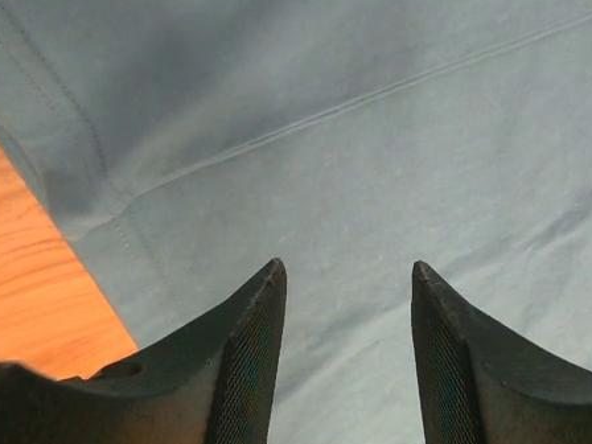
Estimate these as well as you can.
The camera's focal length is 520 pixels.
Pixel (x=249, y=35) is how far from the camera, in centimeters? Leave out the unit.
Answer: 18
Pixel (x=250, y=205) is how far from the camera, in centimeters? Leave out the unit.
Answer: 21
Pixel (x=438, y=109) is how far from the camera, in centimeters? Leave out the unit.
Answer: 20
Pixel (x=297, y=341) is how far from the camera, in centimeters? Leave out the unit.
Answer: 25
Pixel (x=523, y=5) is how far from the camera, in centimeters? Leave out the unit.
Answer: 19
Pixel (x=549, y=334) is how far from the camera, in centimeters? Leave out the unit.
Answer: 29
